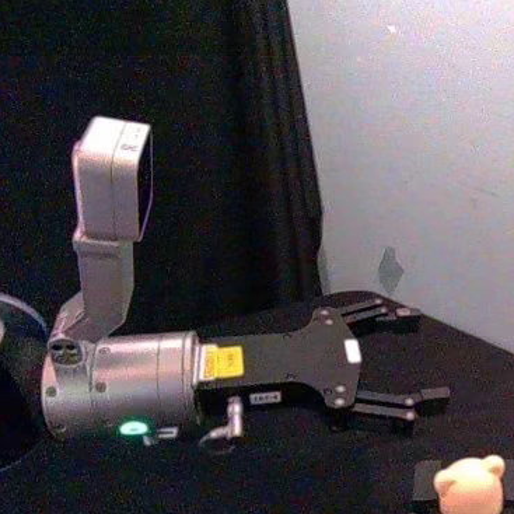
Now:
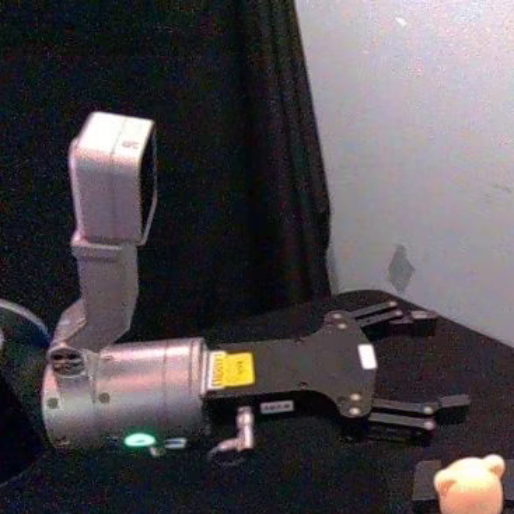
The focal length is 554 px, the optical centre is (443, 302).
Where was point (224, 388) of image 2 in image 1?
[216, 379]
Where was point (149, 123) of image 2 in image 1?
[146, 128]
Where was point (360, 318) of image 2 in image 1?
[346, 315]
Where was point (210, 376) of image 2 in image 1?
[202, 367]
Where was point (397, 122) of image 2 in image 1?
[388, 127]
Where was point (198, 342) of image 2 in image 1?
[190, 335]
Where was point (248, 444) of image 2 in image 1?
[237, 433]
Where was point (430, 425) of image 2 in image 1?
[411, 415]
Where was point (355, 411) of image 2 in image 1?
[339, 401]
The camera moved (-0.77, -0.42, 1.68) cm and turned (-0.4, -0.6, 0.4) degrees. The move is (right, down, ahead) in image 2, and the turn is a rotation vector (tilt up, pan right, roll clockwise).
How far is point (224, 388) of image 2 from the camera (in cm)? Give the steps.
Match in image 1: (216, 379)
Lens distortion: small
With the camera's turn undone = (216, 379) rotated by (0.4, 0.6, -0.4) degrees = (223, 376)
Shift in y = 376 - 388 = -12 px
Pixels from centre = 376 - 302 = 74 px
Depth = (focal length × move down - pixels from centre × move ahead) / shift = (554 × (-0.42) - 74 × 1.68) / (-12) = (-232.68 - 124.32) / (-12) = -357 / (-12) = 29.8 cm
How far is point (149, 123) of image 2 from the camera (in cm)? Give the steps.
Match in image 1: (146, 128)
Lens distortion: small
With the camera's turn undone = (146, 128) rotated by (0.4, 0.6, -0.4) degrees = (152, 127)
Shift in y = 127 - 123 = 4 px, too small to triangulate
Depth by eye ≈ 22.7 cm
